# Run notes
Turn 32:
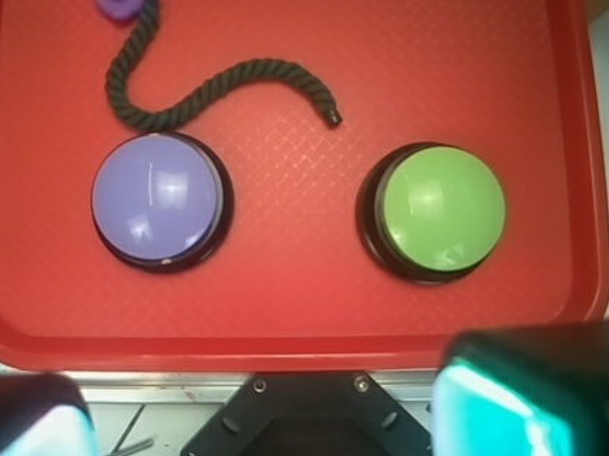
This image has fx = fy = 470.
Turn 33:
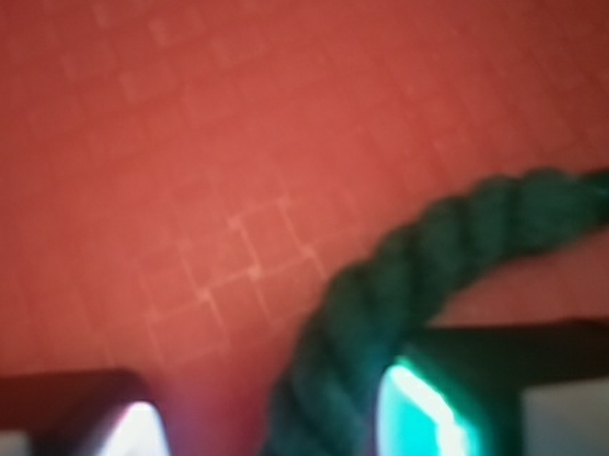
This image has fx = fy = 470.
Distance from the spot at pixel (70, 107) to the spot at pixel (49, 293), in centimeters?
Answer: 3.5 centimetres
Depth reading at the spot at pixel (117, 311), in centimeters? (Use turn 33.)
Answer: 7.9 centimetres
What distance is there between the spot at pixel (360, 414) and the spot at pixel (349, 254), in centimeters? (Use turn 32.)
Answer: 9.6 centimetres
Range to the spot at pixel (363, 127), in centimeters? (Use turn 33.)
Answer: 8.9 centimetres
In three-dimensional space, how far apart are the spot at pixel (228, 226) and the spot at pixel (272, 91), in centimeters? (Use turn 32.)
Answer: 9.7 centimetres
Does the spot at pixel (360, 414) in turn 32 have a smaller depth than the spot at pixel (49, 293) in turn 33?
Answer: no
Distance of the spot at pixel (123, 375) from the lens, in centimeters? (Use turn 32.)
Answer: 28.8 centimetres
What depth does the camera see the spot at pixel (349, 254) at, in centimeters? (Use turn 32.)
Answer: 30.2 centimetres
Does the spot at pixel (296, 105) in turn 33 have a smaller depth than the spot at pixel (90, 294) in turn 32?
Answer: yes
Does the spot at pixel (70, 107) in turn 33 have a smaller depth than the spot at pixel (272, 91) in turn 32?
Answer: yes
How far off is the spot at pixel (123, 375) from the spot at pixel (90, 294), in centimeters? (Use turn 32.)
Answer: 5.6 centimetres
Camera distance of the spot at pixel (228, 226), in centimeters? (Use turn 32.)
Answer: 28.1 centimetres
